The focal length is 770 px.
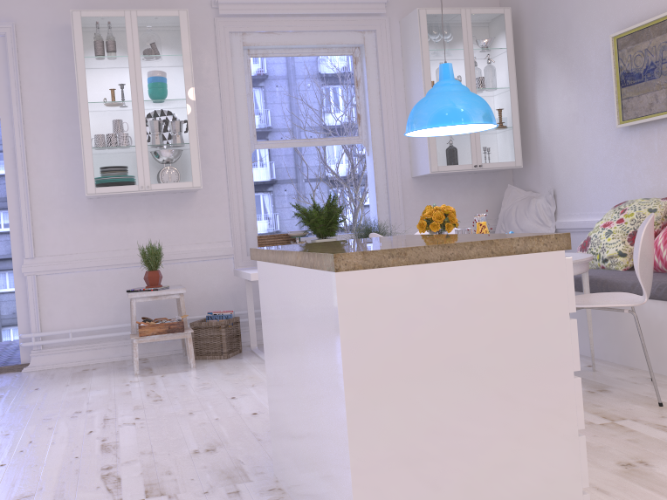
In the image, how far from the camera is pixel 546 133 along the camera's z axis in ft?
20.3

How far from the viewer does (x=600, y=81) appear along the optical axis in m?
5.49

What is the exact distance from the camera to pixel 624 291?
4216 millimetres

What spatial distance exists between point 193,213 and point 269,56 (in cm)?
145

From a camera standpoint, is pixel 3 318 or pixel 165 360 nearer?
pixel 165 360

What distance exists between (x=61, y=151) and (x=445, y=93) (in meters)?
2.95

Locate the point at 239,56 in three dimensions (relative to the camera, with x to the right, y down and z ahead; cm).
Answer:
(-75, -154, 612)

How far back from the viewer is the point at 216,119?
19.8ft

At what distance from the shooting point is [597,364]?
4407 mm

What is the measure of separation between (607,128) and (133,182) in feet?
11.1

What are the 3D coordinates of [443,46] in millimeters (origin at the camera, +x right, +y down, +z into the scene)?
(869, -1616, 6138)

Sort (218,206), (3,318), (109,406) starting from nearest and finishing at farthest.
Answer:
1. (109,406)
2. (218,206)
3. (3,318)

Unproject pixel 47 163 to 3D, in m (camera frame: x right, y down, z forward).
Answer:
(-2.13, -0.64, 5.70)

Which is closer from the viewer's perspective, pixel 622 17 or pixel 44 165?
pixel 622 17

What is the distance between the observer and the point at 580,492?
208 centimetres

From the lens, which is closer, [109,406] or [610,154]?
[109,406]

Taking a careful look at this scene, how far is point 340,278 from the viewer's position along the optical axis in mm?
1884

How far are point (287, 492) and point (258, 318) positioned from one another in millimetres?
3449

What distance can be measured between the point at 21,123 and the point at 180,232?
4.61 feet

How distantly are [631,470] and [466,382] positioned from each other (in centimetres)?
104

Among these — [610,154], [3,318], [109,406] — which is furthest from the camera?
[3,318]

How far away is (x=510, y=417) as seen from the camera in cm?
202

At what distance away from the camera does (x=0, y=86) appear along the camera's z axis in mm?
5640
